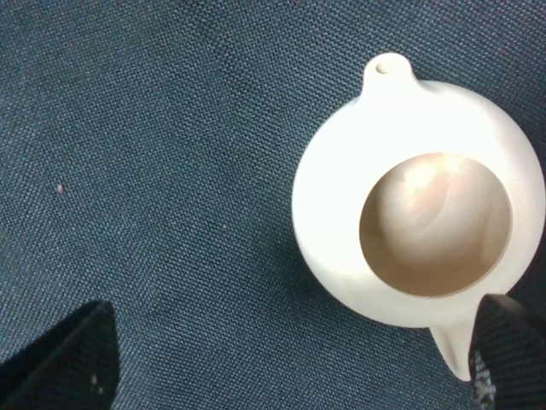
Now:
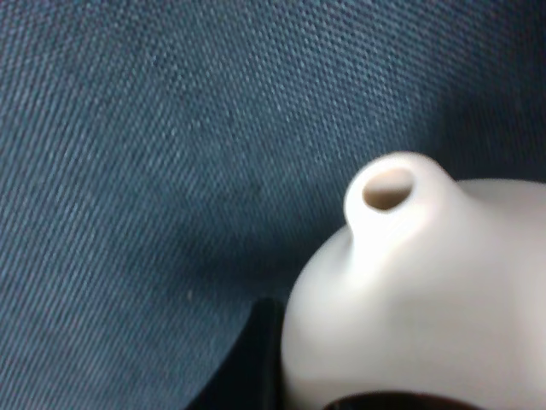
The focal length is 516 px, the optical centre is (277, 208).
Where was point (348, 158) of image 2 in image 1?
hidden
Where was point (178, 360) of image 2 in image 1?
[213, 283]
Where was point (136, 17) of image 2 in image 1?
[203, 21]
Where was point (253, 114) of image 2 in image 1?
[277, 89]
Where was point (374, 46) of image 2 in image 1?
[359, 44]
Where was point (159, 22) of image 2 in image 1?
[218, 25]
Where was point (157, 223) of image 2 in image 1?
[205, 168]
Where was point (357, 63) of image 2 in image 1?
[348, 55]
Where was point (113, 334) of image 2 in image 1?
[166, 258]
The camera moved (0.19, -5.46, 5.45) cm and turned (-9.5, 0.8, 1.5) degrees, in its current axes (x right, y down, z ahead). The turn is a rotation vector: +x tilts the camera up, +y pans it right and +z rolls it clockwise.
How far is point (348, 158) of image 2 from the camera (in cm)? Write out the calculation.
Match in image 1: hidden, so can't triangulate
Depth by eye ~ 14.6 cm
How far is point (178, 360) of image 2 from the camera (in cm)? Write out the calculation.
Match in image 1: (213, 283)
Lens distortion: small
With the camera's turn undone = (213, 283) rotated by (9.5, -0.8, -1.5) degrees = (207, 199)
Shift in y = 199 - 360 = -161 px
Pixels from centre = 199 - 208 = -9 px
Depth = (focal length * move down - pixels from centre * move ahead) / shift = (516 * (-5.46) - (-9) * 5.45) / (-161) = (-2817.36 - (-49.05)) / (-161) = -2768.31 / (-161) = 17.2 cm
